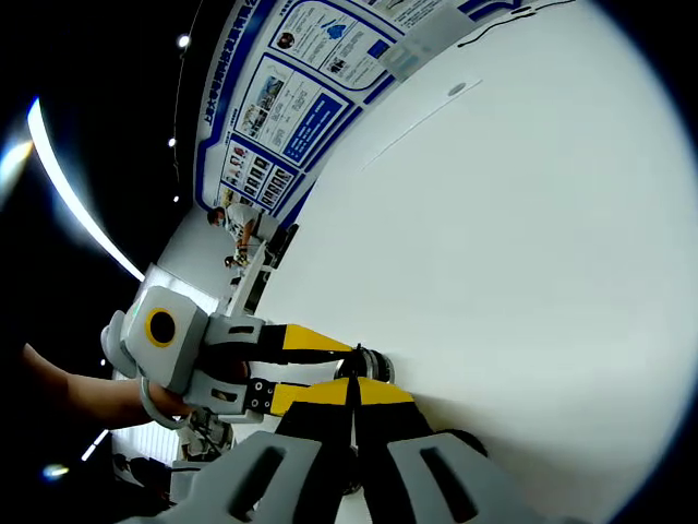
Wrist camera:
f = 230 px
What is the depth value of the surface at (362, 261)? 24.2 centimetres.
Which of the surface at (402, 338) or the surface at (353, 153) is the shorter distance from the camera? The surface at (402, 338).
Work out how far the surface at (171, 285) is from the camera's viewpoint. 339.7 centimetres.
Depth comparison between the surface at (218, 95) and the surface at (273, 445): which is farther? The surface at (218, 95).
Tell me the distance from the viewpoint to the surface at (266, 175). 286.5 centimetres.
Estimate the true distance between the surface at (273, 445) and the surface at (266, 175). 334.5 centimetres.
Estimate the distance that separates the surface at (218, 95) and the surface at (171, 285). 342.4 centimetres.
